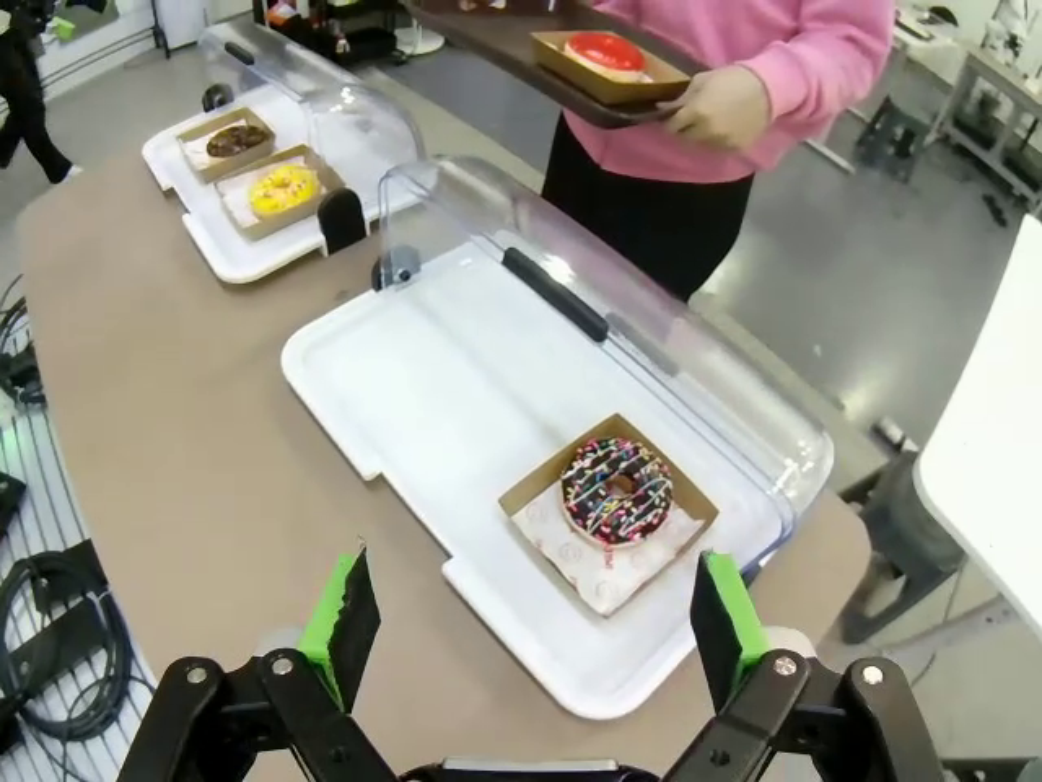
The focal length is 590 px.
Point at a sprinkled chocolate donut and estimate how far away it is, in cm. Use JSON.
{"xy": [616, 487], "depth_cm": 48.9}
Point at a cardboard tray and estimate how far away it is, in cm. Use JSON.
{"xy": [254, 232], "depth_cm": 63.8}
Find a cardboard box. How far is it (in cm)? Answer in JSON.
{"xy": [551, 52], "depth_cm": 54.9}
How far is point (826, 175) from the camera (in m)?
2.616
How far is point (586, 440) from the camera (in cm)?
51.8
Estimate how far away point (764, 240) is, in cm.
221.1
